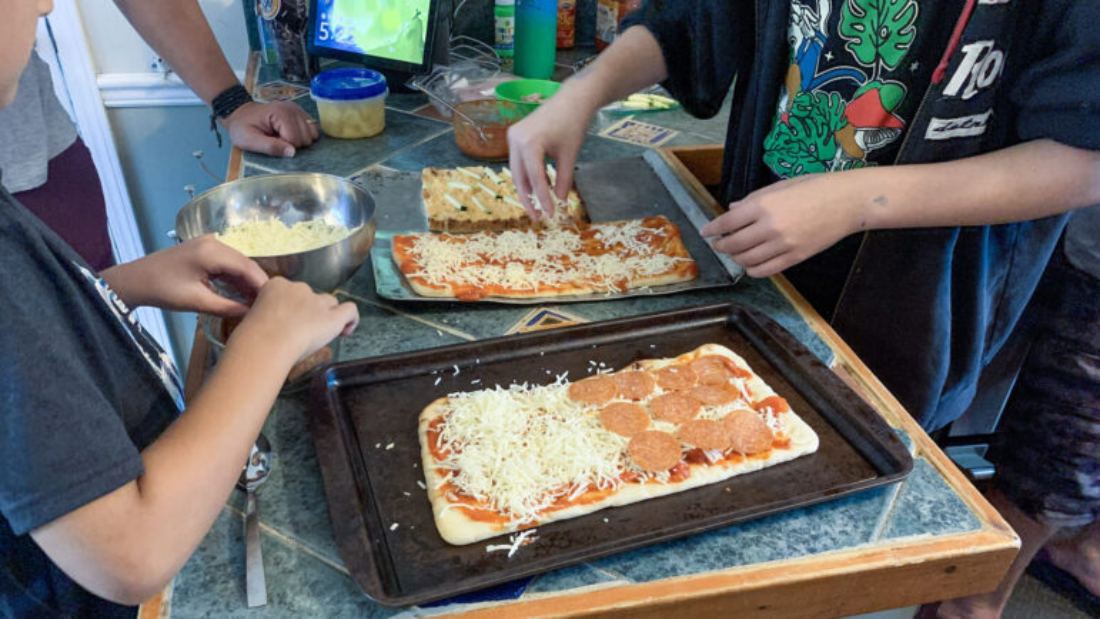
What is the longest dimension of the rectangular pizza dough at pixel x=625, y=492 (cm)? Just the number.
27.6
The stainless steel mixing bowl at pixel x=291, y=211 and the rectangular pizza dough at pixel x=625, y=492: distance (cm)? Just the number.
47.2
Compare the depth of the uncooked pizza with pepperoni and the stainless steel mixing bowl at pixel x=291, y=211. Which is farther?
stainless steel mixing bowl
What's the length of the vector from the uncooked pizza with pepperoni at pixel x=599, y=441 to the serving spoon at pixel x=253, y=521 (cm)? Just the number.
25.7
